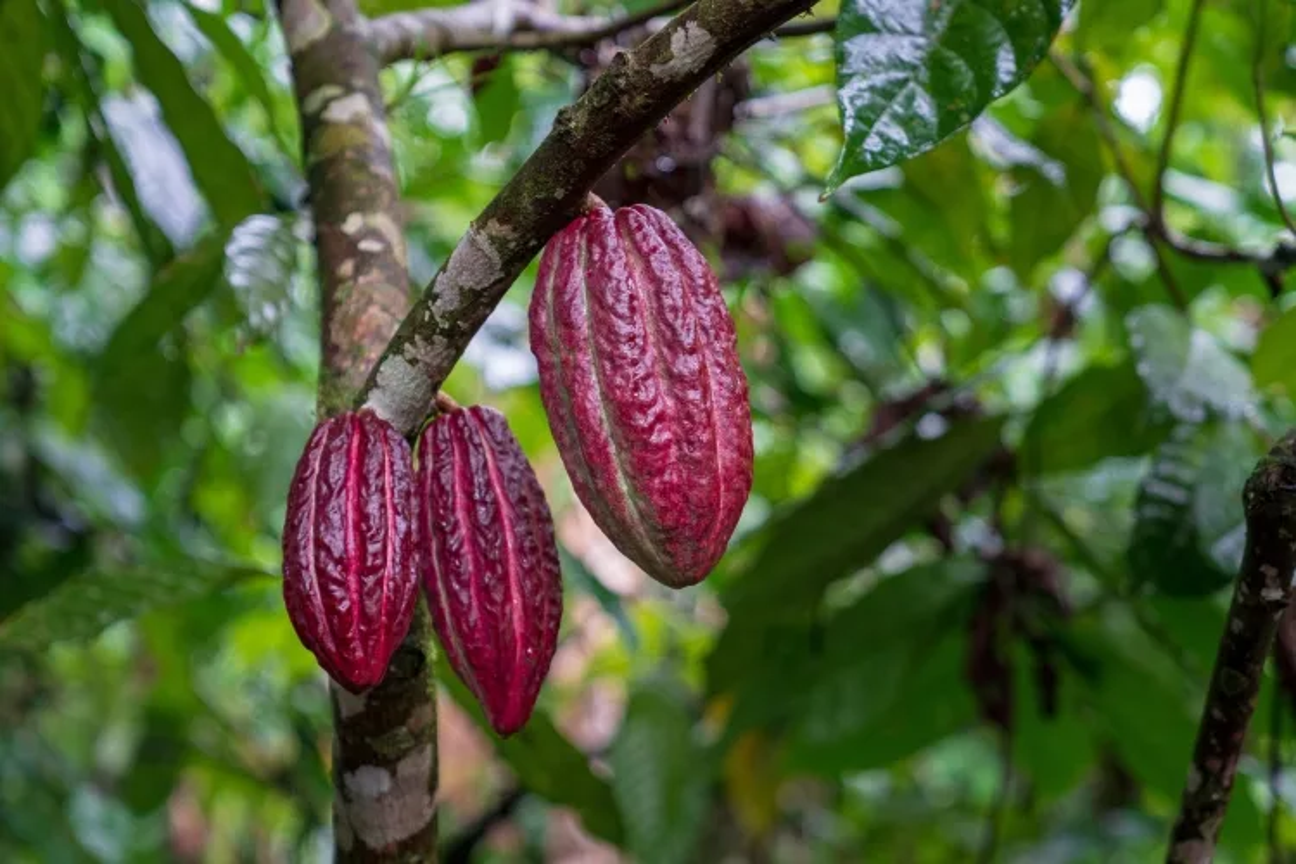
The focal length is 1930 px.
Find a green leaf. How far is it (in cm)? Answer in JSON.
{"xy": [852, 519], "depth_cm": 137.8}
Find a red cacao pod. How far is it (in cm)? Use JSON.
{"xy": [645, 387], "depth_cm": 84.1}
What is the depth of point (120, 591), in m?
1.134
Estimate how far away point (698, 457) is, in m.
0.838
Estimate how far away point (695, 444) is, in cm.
83.9
